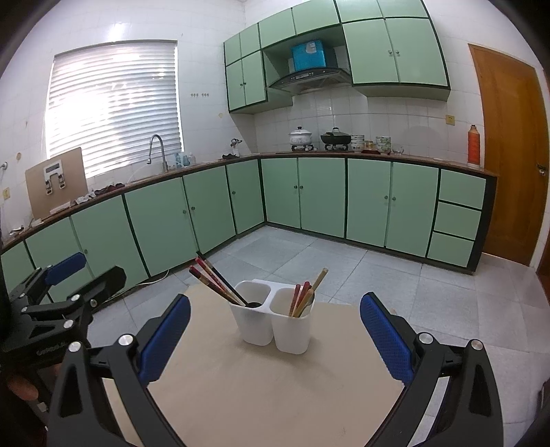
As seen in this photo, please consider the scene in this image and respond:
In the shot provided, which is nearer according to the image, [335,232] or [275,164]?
[335,232]

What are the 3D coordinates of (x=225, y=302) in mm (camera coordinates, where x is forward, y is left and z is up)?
(521, 130, -178)

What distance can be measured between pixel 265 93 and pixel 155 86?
1.15 metres

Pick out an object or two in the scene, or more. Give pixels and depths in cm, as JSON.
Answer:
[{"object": "small beige table", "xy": [261, 385], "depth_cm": 30.1}, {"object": "white two-cup utensil holder", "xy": [275, 327], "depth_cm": 33.9}]

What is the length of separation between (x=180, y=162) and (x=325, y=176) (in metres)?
1.42

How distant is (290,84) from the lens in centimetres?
163.3

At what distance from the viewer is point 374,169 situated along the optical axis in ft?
4.50

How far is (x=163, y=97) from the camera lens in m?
1.58

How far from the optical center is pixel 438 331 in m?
0.78

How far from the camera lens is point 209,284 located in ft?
1.04

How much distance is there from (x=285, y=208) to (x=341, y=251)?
0.73 metres

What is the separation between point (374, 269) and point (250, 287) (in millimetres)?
1275

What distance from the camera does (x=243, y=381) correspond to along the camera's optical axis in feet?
1.02

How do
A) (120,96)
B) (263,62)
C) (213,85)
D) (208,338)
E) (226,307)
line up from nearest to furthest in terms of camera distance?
(208,338)
(226,307)
(120,96)
(263,62)
(213,85)

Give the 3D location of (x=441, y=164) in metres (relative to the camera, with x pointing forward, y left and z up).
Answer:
(1.018, -1.102, 0.459)

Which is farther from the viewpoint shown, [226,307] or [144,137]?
[144,137]

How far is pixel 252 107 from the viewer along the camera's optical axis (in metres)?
2.08

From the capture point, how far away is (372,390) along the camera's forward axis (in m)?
0.26
